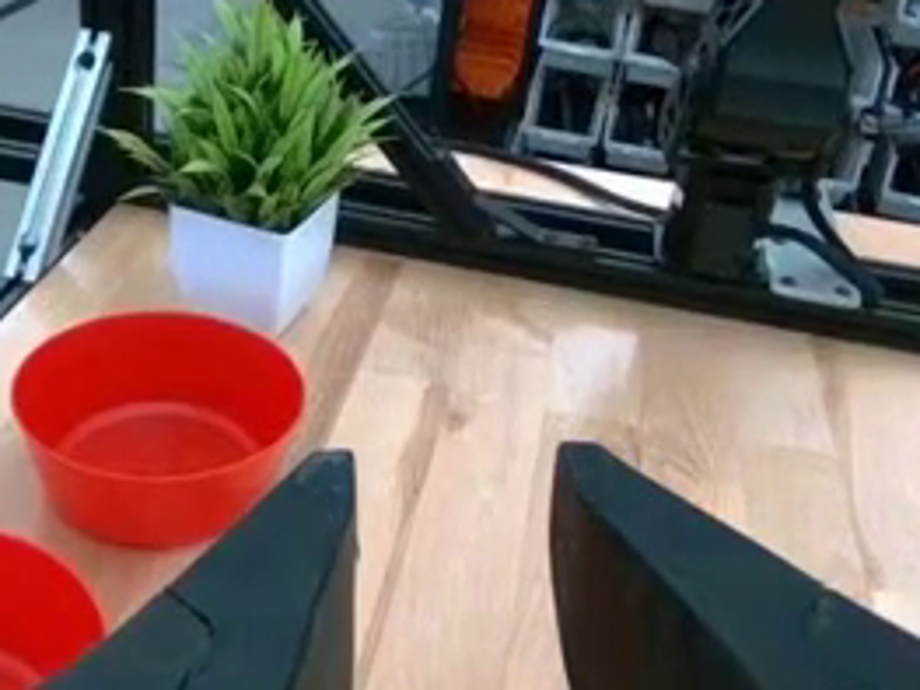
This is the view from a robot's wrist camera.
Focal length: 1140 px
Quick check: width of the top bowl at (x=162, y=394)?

112 millimeters

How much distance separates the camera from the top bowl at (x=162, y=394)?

521 millimeters

